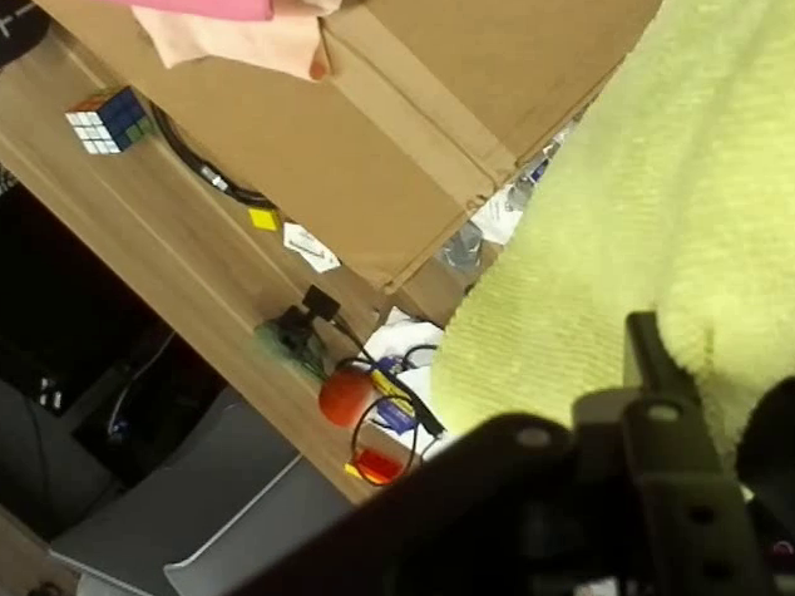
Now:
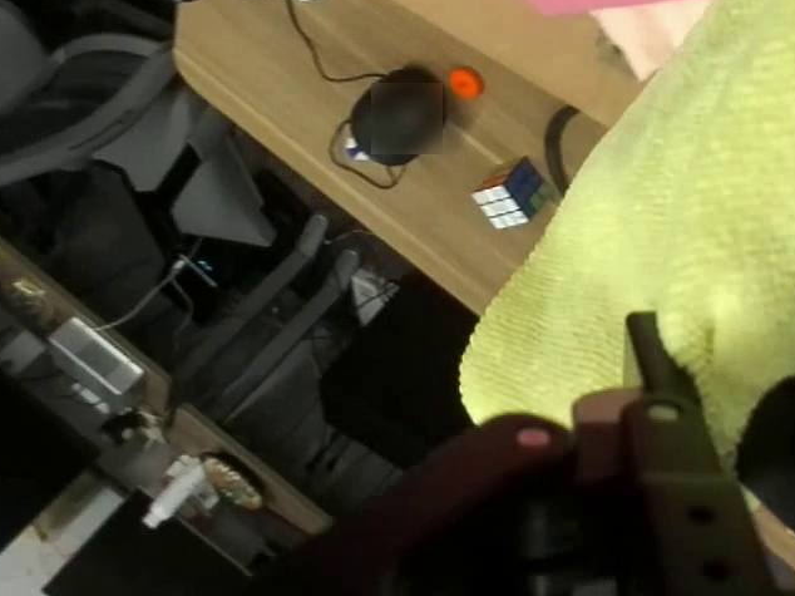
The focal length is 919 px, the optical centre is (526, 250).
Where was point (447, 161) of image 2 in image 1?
[48, 73]
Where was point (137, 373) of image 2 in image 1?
out of view
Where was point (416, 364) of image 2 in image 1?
[26, 266]
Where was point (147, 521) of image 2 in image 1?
out of view
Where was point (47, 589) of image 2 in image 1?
out of view
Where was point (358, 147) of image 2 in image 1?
out of view
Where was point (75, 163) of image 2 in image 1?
out of view
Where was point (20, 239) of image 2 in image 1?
out of view
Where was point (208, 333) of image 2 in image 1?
out of view
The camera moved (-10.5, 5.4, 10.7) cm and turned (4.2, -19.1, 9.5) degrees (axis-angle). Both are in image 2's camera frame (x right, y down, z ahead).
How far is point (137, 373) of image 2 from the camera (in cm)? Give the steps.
Same point in image 1: out of view, so can't triangulate
Estimated depth ≈ 256.5 cm
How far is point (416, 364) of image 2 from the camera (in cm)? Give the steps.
Same point in image 1: (26, 266)
Lens distortion: small
With the camera's turn undone = (26, 266) rotated by (-4.2, 19.1, -9.5) degrees = (384, 379)
Parallax in x = 384 - 416 = -32 px
Pixels from centre = 384 - 526 = -142 px
Depth = (focal length × move right - pixels from centre × move ahead) / parallax = (919 × (-10.5) - (-142) × 10.7) / (-32) = (-9649.5 - (-1519.4)) / (-32) = -8130.1 / (-32) = 254.1 cm
